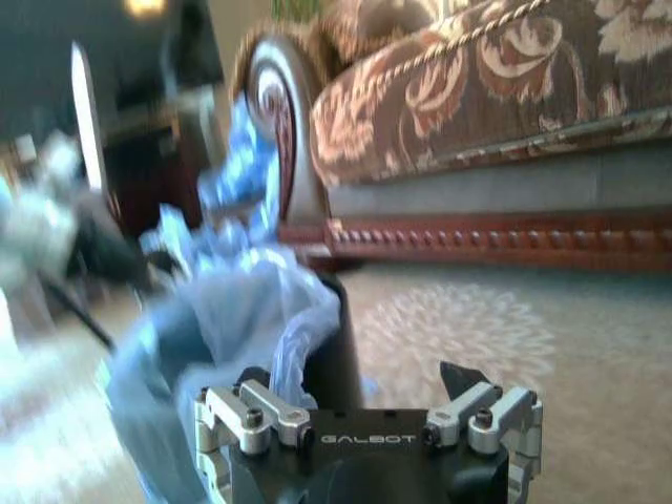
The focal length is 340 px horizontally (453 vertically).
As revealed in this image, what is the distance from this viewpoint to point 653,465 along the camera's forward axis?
16.33 inches

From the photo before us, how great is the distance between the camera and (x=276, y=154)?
1313 millimetres

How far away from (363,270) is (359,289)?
0.390 ft

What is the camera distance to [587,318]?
2.153ft

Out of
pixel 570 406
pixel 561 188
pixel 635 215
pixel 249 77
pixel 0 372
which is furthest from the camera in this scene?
pixel 0 372

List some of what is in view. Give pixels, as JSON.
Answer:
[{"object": "bag", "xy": [226, 337]}]

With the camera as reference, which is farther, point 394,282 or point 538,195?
point 394,282

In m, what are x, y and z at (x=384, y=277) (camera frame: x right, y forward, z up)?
(0.141, 1.049, -0.045)

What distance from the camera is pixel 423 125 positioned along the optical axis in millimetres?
699

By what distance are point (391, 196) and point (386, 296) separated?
21.0 cm

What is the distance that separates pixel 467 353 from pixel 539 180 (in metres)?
0.289

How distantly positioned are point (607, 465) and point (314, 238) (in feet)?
2.751

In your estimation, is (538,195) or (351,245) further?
(351,245)

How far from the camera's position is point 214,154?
230.8 cm

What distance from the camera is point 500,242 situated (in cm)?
72.9

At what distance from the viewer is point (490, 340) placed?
0.681 metres

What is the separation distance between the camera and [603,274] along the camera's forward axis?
0.753m

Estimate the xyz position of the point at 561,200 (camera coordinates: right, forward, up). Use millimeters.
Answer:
(425, 647, 83)
